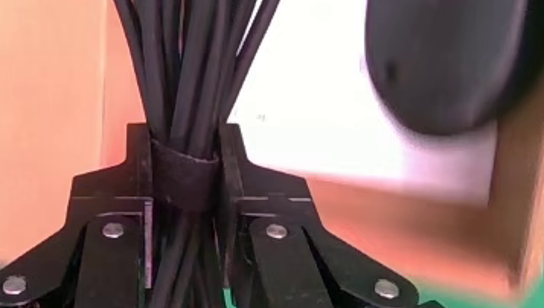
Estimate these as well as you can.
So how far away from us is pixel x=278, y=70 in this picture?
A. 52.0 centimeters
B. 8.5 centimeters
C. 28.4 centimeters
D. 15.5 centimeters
C
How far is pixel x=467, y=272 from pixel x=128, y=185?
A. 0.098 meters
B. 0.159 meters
B
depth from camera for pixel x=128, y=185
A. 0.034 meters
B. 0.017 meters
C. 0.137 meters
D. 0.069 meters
C
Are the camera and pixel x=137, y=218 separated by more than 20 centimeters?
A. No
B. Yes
A
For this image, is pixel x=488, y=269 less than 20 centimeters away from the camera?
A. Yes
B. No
B
